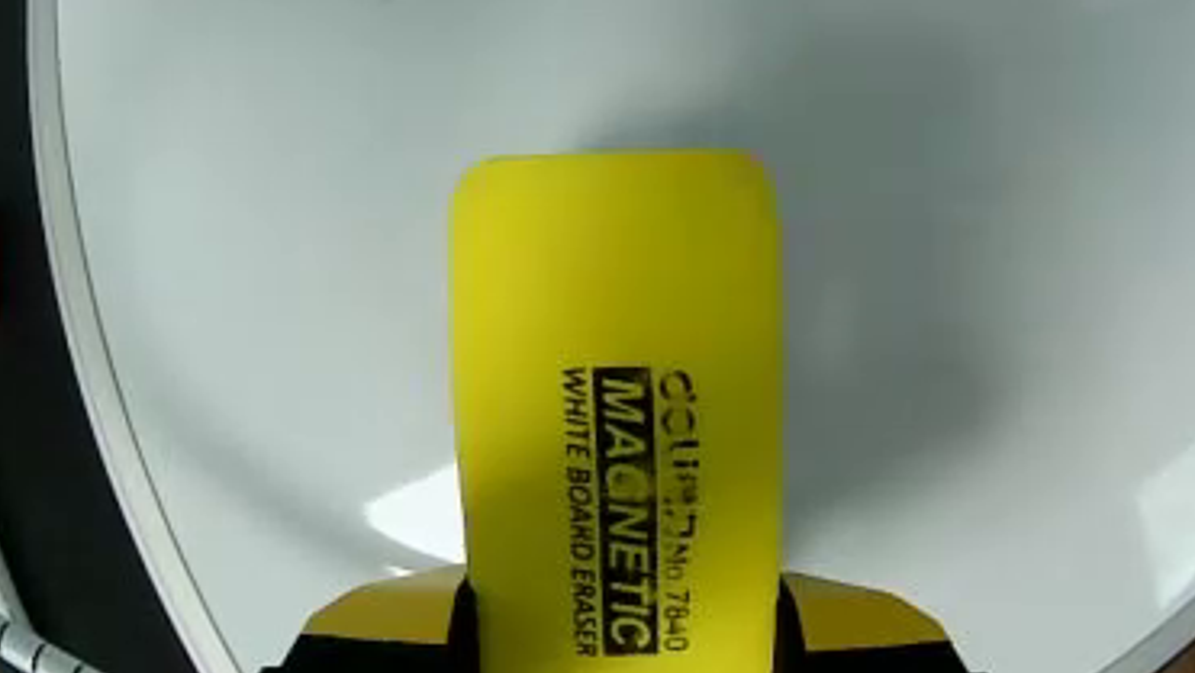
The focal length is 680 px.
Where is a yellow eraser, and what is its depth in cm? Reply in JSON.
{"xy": [613, 272], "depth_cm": 9.0}
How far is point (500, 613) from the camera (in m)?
0.087
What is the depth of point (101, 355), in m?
0.158
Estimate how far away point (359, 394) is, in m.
0.154
